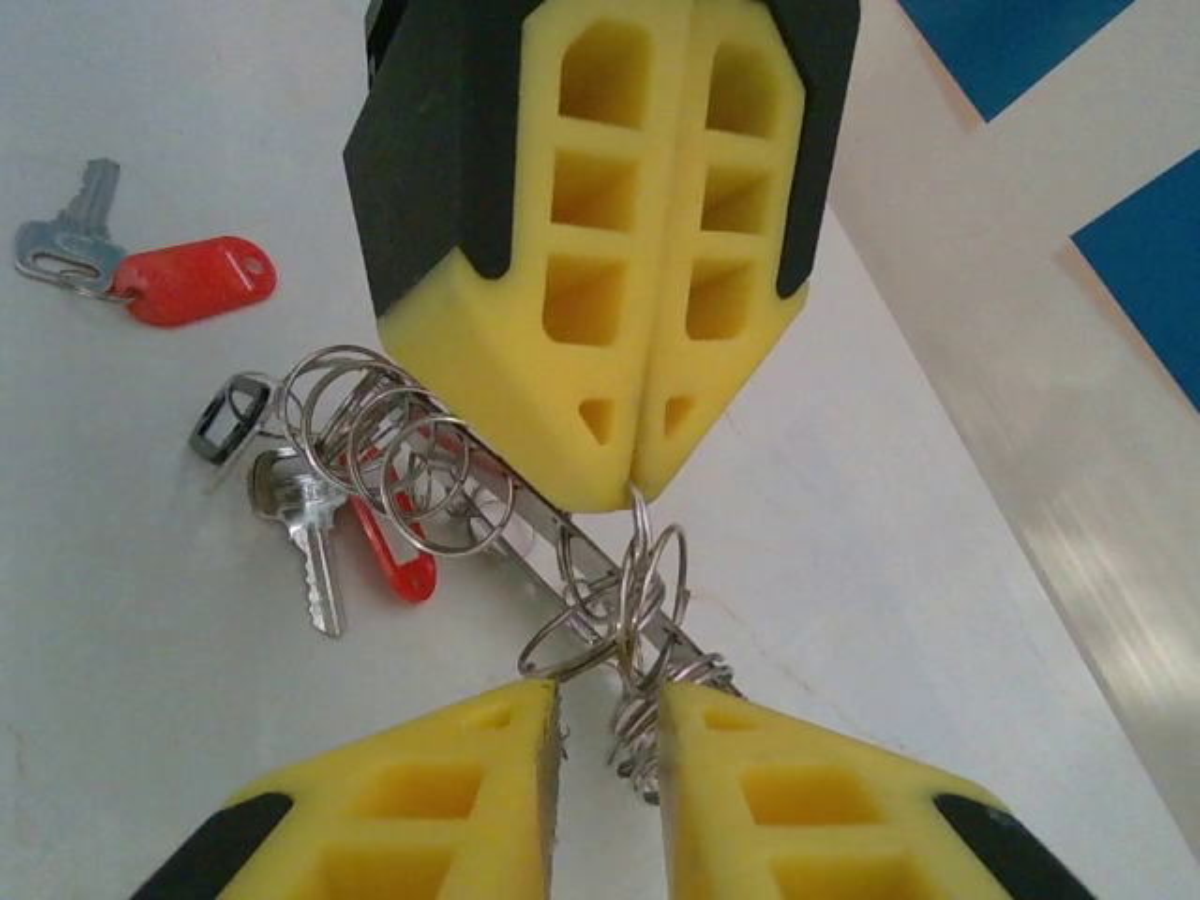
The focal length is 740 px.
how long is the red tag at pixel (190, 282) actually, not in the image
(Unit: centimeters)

Around 4.4 cm long.

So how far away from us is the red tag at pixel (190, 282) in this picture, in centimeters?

Around 20.9 cm.

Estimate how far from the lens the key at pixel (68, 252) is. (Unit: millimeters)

Depth: 195 mm.

